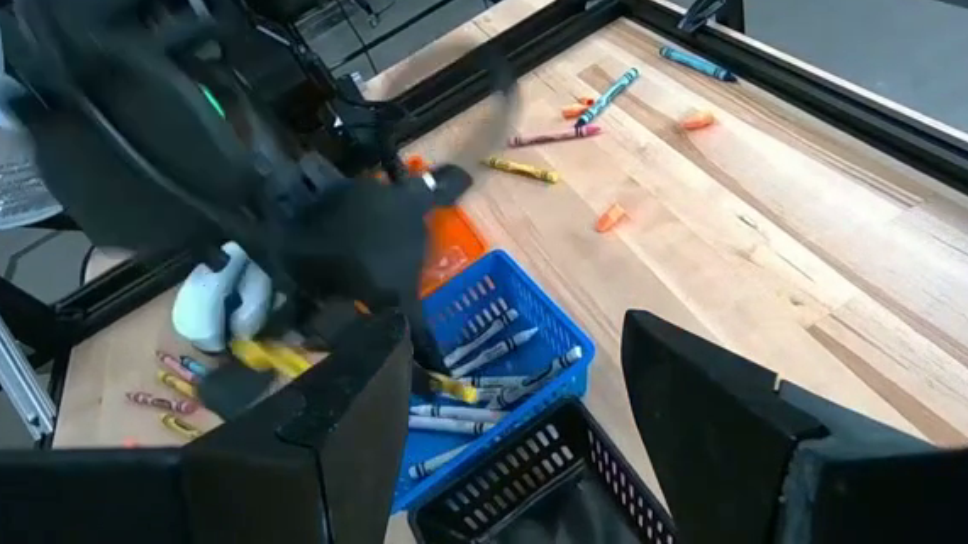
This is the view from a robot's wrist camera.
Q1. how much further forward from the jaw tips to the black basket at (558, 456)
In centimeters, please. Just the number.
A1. 15.9

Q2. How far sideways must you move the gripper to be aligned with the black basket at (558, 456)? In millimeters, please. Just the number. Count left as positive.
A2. -39

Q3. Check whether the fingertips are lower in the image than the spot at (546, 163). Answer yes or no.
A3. Yes.

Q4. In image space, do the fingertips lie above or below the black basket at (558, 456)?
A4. Above.

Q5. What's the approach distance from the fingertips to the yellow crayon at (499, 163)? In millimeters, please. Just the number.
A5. 428

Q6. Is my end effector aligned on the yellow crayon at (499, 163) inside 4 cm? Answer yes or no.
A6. No.

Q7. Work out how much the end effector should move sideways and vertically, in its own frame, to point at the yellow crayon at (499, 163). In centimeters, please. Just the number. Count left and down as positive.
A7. [-1.3, 6.3]

